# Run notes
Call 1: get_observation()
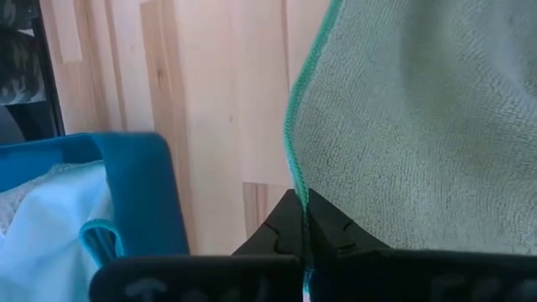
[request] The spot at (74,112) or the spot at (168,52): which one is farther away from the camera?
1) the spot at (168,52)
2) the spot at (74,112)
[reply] 2)
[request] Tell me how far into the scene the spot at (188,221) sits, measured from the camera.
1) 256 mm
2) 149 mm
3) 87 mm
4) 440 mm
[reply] 1)
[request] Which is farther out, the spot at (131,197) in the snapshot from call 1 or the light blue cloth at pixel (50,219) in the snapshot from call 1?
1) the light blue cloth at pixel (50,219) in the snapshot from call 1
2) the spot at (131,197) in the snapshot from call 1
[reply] 1)
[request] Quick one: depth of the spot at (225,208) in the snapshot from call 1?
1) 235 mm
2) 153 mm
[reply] 1)
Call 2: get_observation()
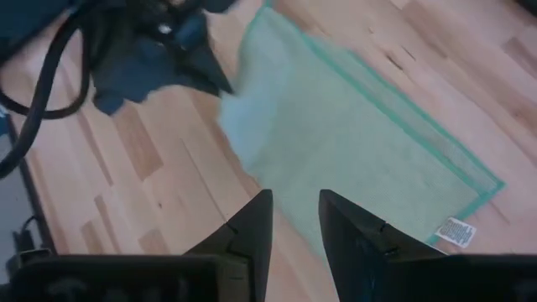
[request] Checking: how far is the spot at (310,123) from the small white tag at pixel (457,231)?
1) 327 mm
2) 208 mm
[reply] 2)
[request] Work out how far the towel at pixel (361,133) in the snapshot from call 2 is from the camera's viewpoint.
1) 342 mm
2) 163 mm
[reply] 1)
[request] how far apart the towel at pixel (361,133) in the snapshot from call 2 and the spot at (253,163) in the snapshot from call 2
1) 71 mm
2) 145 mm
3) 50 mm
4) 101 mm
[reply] 2)
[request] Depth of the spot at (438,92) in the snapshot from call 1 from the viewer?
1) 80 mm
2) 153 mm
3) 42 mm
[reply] 2)
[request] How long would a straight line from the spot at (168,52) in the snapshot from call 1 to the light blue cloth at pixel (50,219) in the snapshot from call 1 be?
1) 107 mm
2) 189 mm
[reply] 2)
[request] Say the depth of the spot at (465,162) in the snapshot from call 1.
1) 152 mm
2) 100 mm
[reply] 1)
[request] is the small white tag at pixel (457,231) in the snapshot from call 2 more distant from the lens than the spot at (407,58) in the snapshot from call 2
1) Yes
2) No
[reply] 2)
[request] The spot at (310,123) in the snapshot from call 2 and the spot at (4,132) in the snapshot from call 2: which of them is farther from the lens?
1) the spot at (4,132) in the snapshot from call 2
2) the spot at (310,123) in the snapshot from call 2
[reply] 1)
